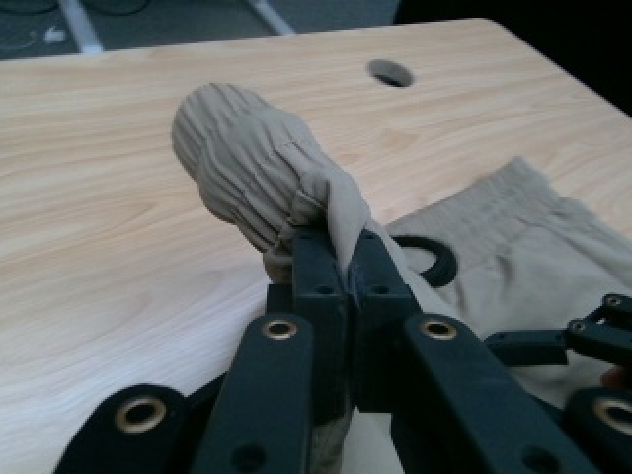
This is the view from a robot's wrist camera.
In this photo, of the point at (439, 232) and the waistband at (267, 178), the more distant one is the point at (439, 232).
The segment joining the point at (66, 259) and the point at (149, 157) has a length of 9.4 centimetres.
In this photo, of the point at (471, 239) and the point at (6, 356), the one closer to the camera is the point at (6, 356).
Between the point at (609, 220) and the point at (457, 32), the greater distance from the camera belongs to the point at (457, 32).
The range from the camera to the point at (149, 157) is 28.7 centimetres.
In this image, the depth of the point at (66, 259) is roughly 22.6 centimetres.
